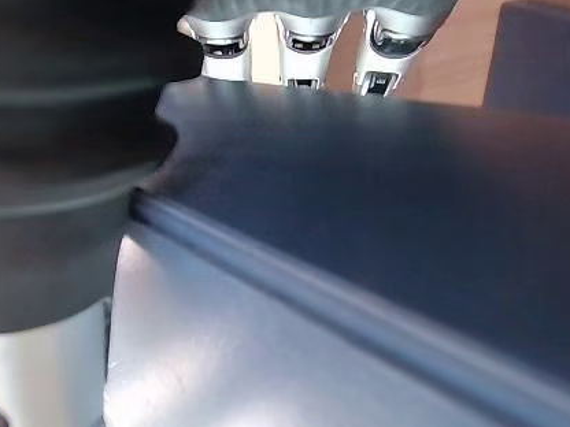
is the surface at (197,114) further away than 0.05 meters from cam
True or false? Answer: True.
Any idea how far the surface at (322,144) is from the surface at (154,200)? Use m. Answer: Roughly 0.036 meters.
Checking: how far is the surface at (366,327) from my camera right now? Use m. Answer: Roughly 0.052 meters.
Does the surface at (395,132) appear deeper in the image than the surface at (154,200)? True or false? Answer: True.
